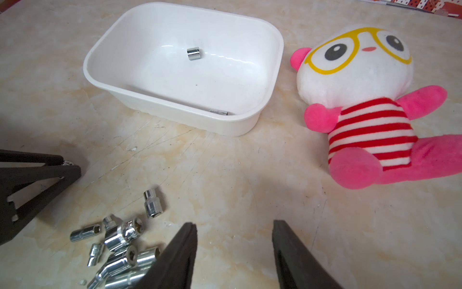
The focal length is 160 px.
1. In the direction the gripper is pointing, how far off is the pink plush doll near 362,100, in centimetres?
About 10.8 cm
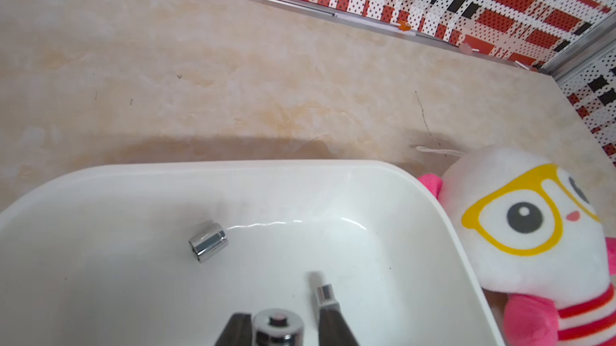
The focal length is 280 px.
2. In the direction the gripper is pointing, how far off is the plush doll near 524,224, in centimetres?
About 9.3 cm
